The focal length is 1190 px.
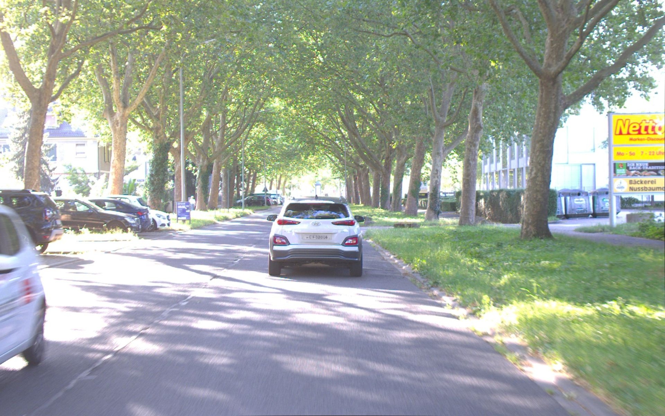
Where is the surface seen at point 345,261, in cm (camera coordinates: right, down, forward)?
(28, 106, 2185)

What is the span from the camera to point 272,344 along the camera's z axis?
483 inches

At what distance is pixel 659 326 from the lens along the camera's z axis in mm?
11909

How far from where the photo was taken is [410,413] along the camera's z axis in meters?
8.43

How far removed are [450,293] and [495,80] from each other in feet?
101

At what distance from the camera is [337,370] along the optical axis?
1045 cm

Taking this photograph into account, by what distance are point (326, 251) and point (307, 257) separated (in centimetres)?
36

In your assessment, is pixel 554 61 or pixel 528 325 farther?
pixel 554 61

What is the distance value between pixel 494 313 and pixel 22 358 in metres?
7.02

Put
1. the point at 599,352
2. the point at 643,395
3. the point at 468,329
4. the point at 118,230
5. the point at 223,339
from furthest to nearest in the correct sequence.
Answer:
the point at 118,230
the point at 468,329
the point at 223,339
the point at 599,352
the point at 643,395

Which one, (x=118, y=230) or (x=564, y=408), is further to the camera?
(x=118, y=230)

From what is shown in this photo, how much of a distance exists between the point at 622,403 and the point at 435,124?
184 feet

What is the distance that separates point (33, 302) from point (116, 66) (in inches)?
1738

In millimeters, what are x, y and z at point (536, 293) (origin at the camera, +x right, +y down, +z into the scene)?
(2917, 1264, 16768)

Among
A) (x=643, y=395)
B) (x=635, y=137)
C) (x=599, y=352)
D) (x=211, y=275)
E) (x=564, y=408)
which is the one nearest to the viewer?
(x=643, y=395)

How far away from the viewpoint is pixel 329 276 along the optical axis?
22.8 meters

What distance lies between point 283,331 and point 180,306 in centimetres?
348

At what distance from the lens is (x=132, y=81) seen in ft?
188

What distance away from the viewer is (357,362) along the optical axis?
1095cm

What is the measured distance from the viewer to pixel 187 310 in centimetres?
1590

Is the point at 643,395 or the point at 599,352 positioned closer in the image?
the point at 643,395

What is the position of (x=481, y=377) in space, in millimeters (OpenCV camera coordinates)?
(1303, 1483, 10197)

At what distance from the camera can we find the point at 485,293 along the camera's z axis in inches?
678
